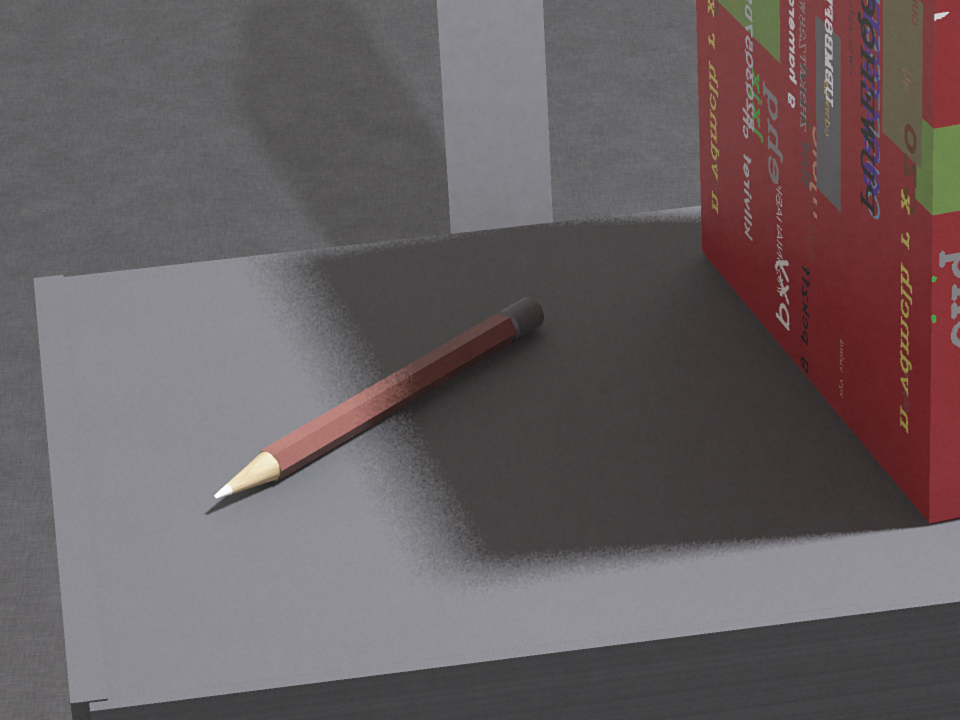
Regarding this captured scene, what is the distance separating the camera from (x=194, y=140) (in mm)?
4606

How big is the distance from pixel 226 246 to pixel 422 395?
344.6 centimetres

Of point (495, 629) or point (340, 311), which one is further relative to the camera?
point (340, 311)

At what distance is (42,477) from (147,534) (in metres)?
3.004

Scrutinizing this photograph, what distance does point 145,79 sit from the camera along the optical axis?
480.5cm

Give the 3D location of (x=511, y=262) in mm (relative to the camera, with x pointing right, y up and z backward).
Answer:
(9, 27, -943)

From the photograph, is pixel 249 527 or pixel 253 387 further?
pixel 253 387

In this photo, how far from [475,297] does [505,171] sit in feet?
9.077

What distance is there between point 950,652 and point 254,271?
25.4 centimetres

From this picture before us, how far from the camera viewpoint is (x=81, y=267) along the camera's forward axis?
427.1 cm

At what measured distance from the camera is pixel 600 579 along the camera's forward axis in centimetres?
79.1

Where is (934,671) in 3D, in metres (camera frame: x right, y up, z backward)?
(0.104, -0.071, -0.782)

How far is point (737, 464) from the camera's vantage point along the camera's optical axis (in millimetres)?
836

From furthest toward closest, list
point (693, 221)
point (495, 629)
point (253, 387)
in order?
point (693, 221)
point (253, 387)
point (495, 629)

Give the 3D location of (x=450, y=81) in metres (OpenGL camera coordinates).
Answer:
(-0.031, 0.296, -3.635)

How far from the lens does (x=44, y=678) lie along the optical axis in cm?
342.5

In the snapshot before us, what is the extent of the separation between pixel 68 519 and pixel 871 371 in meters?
0.197

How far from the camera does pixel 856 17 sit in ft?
2.600

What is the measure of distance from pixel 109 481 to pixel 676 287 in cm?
17.2

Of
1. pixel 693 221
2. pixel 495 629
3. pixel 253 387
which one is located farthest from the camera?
pixel 693 221

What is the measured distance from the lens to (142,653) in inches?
30.41

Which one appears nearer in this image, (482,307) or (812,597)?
(812,597)

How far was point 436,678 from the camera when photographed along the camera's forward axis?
0.762 m
